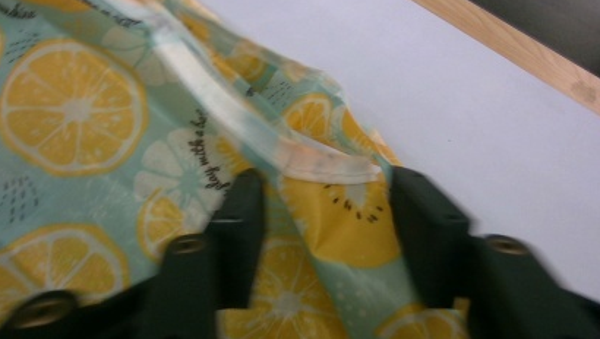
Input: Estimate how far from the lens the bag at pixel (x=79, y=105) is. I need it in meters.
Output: Roughly 0.176 m.
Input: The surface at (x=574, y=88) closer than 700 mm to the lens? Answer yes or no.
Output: Yes
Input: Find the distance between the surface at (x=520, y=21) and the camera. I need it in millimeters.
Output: Maybe 1269 mm.
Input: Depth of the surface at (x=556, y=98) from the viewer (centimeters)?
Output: It's about 26.6 cm away.
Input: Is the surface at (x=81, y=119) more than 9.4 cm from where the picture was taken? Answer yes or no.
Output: Yes
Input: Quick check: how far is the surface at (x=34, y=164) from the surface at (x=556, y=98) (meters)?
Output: Approximately 0.373 m.
